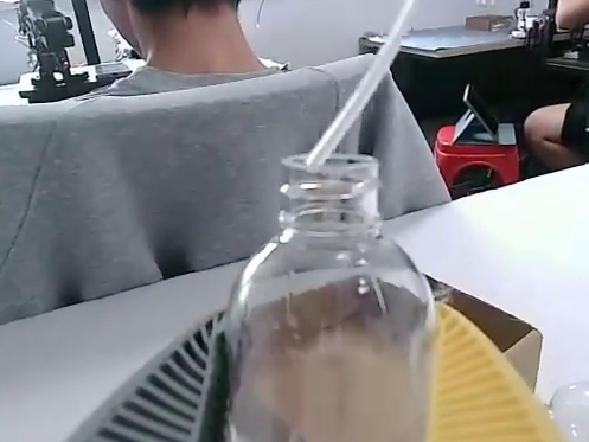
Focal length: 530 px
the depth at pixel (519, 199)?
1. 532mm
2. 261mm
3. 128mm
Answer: 1
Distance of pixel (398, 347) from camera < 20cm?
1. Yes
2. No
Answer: 1
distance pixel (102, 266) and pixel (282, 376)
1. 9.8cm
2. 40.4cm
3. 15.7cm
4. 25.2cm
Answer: 2
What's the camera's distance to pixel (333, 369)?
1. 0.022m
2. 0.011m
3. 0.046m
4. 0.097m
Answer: 4
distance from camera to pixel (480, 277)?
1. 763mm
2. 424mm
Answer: 2
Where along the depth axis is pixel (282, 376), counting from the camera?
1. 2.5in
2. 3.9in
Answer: 2
